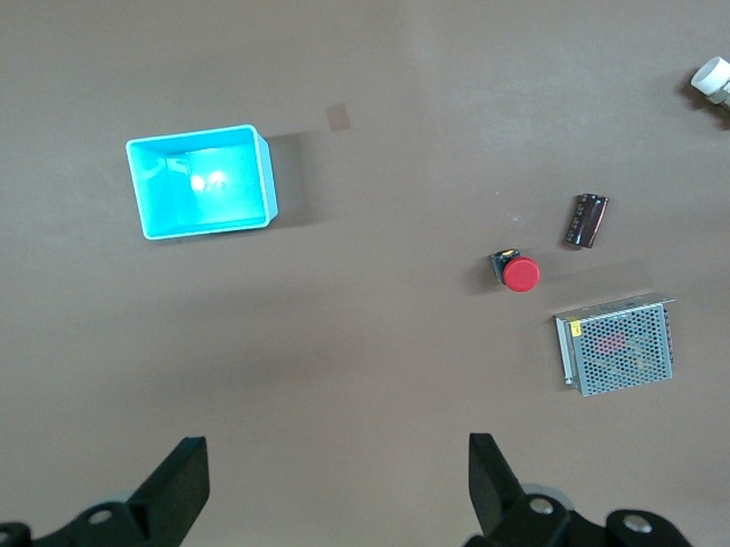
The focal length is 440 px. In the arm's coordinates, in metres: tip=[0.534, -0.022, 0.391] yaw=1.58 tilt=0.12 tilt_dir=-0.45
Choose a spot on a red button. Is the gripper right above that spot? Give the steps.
Red button: at (520, 274)
Going straight down, the gripper lands at: (378, 265)
Gap right in the image ≈ 0.156 m
Gap up in the image ≈ 0.002 m
Image right, in the arm's axes = (cos(yaw), sin(yaw)) = (cos(1.58), sin(1.58)) = (-0.009, 1.000)
Image up, in the arm's axes = (-sin(yaw), cos(yaw)) = (-1.000, -0.009)
Move = gap right × image right + gap up × image up = 0.156 × (-0.009, 1.000) + 0.002 × (-1.000, -0.009) = (-0.003, 0.156) m
Target = tip + move = (0.534, -0.022) + (-0.003, 0.156) = (0.531, 0.134) m
Length of the move = √((-0.003)² + 0.156²) = 0.156 m
Lined up (within 0.02 m)? 0.156 ≥ 0.02, so no
